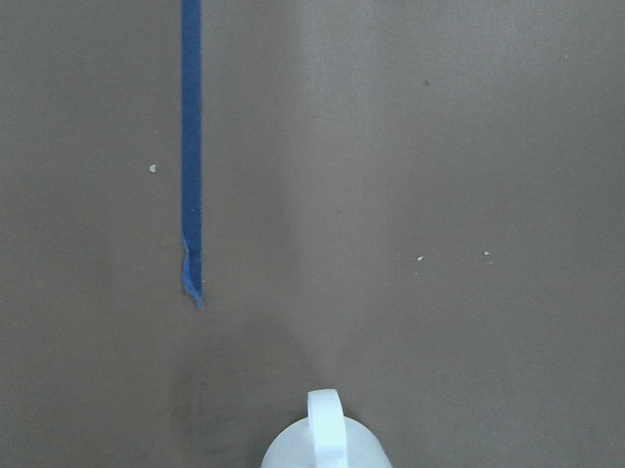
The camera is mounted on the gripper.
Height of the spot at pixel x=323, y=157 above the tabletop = 0 mm
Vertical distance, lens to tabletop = 228 mm
